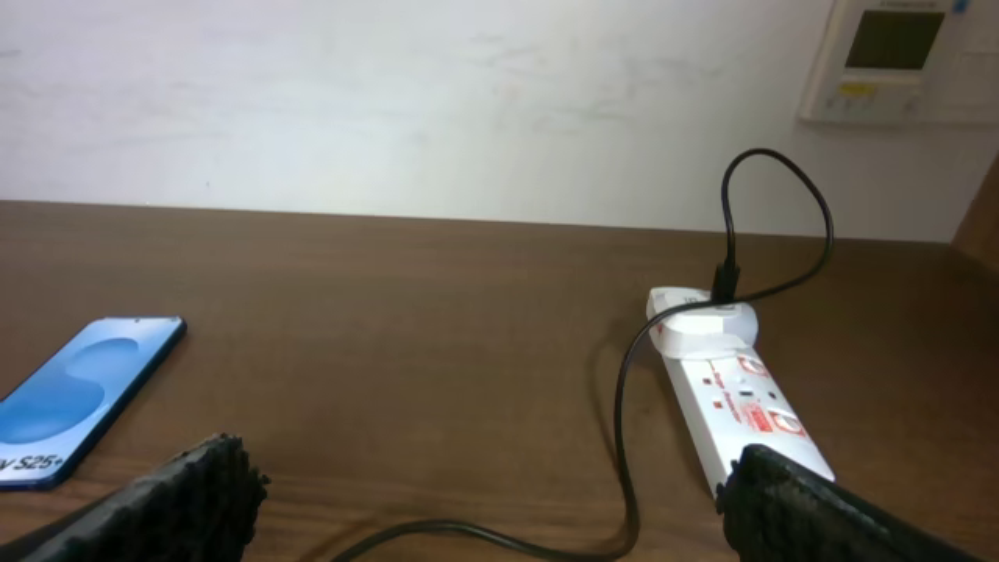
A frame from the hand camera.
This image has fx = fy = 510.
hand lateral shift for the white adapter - Right by 0.15 m.
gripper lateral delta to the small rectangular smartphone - Left by 0.28 m.
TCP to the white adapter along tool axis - 0.18 m.
